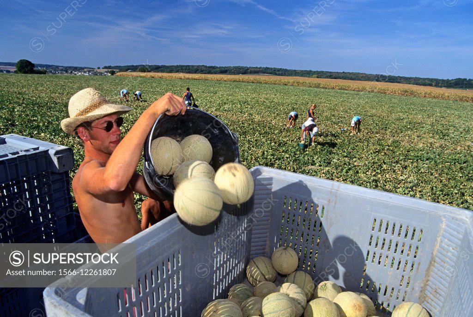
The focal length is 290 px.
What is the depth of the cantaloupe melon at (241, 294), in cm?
272.1
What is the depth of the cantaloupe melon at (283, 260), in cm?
301.8
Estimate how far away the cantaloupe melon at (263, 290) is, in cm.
277.7
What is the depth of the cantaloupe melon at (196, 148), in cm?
233.2
